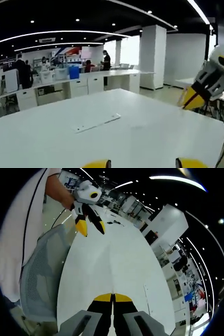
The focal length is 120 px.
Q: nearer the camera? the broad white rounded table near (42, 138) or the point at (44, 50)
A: The broad white rounded table near (42, 138).
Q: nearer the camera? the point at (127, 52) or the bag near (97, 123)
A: The bag near (97, 123).
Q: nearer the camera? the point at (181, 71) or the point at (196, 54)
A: The point at (196, 54).
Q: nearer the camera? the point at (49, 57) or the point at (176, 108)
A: The point at (176, 108).
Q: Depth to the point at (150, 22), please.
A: 4.14 m.
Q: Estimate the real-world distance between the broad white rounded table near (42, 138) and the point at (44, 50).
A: 6.81 m.
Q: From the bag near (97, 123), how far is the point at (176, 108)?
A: 0.58 m.
